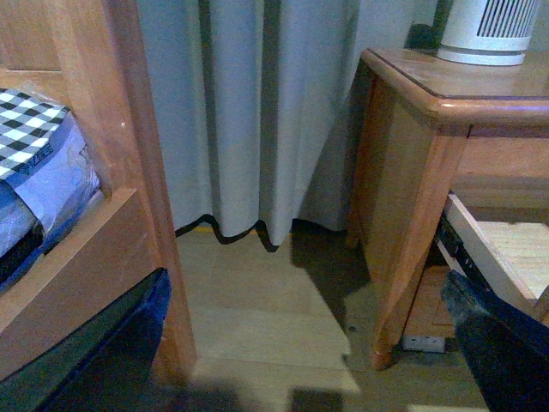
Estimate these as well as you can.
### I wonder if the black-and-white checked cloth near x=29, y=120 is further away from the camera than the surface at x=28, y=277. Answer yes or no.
yes

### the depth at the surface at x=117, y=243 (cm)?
34.9 centimetres

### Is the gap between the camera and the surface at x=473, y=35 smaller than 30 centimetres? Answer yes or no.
no

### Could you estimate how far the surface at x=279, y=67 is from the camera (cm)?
67.5 centimetres

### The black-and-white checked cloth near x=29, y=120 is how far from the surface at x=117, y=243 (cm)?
13.6 centimetres

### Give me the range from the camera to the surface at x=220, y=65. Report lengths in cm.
67.8 centimetres

